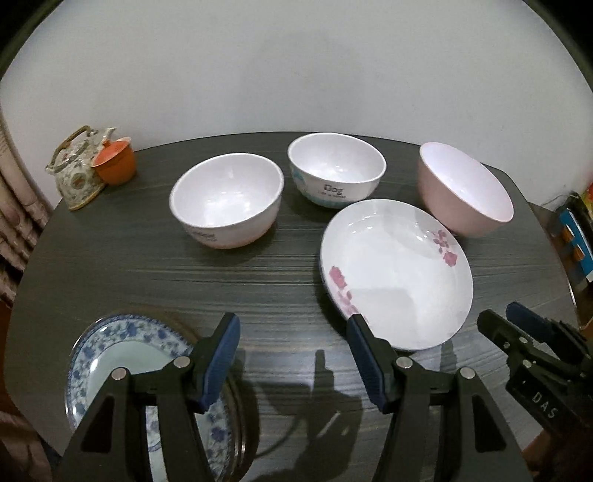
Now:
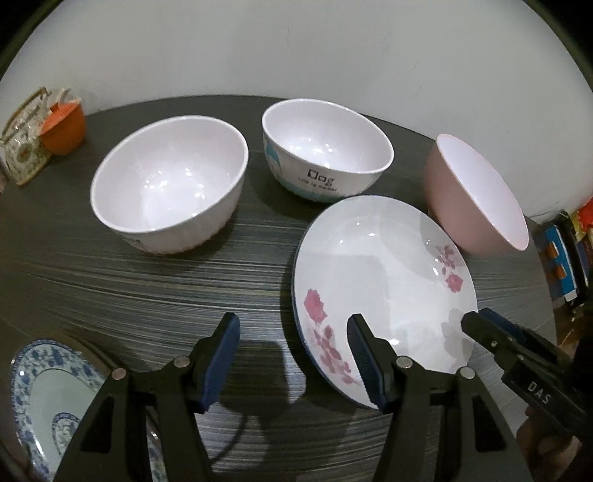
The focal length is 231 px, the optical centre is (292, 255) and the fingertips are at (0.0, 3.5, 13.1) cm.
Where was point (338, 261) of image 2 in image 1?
[352, 248]
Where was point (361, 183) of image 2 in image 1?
[364, 190]
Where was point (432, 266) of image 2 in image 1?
[429, 247]
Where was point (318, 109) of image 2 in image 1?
[328, 139]
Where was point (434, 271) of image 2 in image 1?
[432, 251]
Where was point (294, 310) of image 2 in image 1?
[323, 283]
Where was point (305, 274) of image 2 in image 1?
[328, 259]
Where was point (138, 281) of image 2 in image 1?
[203, 272]
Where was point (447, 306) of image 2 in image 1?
[446, 277]
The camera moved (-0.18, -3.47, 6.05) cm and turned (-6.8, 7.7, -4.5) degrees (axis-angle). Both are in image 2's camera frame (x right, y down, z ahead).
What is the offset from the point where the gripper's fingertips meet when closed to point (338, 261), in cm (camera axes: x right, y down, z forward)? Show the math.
In image 1: (352, 248)
Lens distortion: small
Corrected for the turn = (352, 248) rotated by (6.8, -7.7, 4.5) degrees = (322, 224)
Shift in y = 224 - 261 = -37 px
Pixels from centre = 224 - 255 = -31 px
Depth = (focal length * move down - pixels from centre * move ahead) / shift = (231 * (-3.47) - (-31) * 6.05) / (-37) = (-801.57 - (-187.55)) / (-37) = -614.02 / (-37) = 16.6 cm
Right of the camera = (x - centre x) * depth / focal length = (338 - 292) * 16.6 / 231 = 3.3 cm
Down from the camera = (y - centre y) * depth / focal length = (261 - 255) * 16.6 / 231 = 0.4 cm
Offset = (right, down, depth) - fingertips = (3.3, 0.4, 16.6) - (0.0, 3.5, 13.1) = (3.3, -3.1, 3.5) cm
Would closing now pinch that exact spot? no
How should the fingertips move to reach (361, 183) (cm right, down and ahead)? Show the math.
In image 1: (364, 190)
Lens distortion: small
Corrected for the turn = (364, 190) rotated by (6.8, -7.7, 4.5) degrees = (339, 167)
Shift in x = 339 - 361 = -22 px
Pixels from centre = 339 - 292 = 47 px
Depth = (focal length * move right - pixels from centre * move ahead) / shift = (231 * (-0.18) - 47 * 6.05) / (-22) = (-41.58 - 284.35) / (-22) = -325.93 / (-22) = 14.8 cm
Right of the camera: about 4.7 cm
Down from the camera: about -4.9 cm
Offset = (right, down, depth) - fingertips = (4.7, -4.9, 14.8) - (0.0, 3.5, 13.1) = (4.7, -8.4, 1.7) cm
Would closing now pinch that exact spot? no
